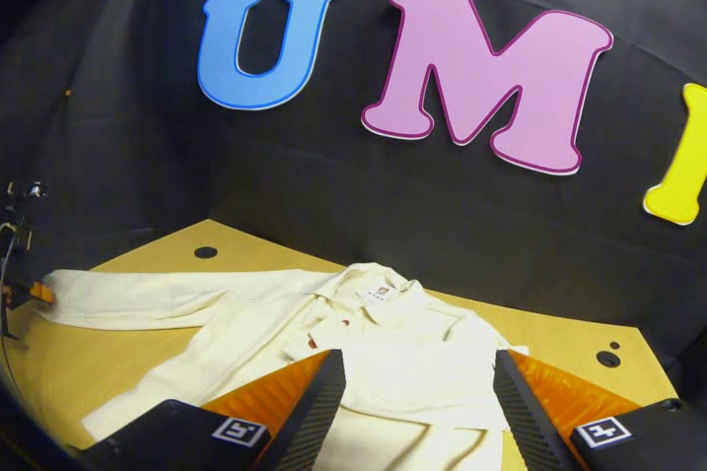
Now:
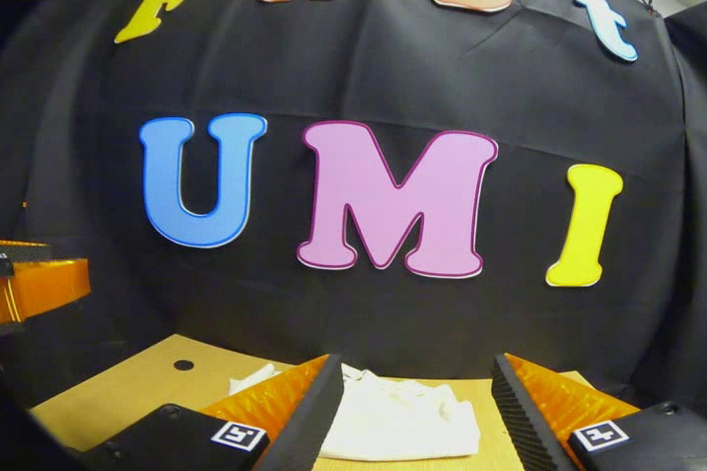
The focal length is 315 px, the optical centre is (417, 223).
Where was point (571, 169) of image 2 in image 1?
[687, 86]
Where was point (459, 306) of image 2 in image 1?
[539, 217]
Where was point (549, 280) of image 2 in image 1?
[646, 204]
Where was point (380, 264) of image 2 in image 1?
[460, 139]
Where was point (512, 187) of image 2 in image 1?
[624, 85]
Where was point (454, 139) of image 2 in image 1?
[564, 19]
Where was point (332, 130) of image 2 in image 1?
out of view
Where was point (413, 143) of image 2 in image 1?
[517, 17]
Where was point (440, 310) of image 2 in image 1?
[518, 215]
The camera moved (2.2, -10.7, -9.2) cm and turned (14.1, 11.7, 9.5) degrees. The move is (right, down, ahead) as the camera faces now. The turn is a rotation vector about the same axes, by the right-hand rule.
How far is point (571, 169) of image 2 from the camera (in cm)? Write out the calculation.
In image 1: (687, 86)
Lens distortion: too large to triangulate
Depth ≈ 58.5 cm
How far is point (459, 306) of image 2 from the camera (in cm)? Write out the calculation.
In image 1: (539, 217)
Lens distortion: too large to triangulate
Depth ≈ 61.6 cm
